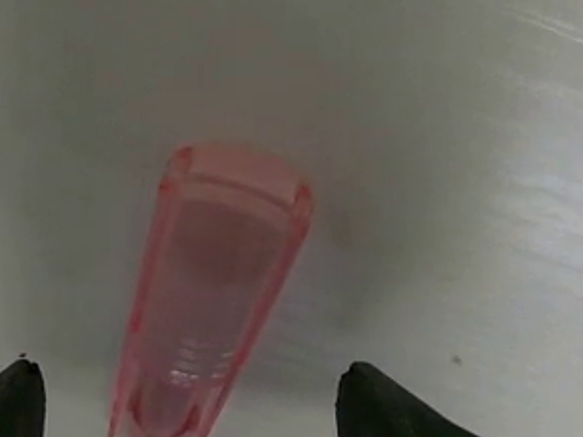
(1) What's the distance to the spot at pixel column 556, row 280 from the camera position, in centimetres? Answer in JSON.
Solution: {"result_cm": 14.7}
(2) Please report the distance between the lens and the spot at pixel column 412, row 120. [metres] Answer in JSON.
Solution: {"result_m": 0.133}
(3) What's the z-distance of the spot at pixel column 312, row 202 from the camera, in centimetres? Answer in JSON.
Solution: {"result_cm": 14.4}
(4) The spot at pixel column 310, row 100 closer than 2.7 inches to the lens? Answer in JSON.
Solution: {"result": false}
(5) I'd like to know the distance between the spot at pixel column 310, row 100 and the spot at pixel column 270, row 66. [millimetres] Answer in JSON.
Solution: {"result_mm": 9}
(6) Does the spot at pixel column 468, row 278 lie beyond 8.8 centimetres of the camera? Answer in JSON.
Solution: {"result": true}
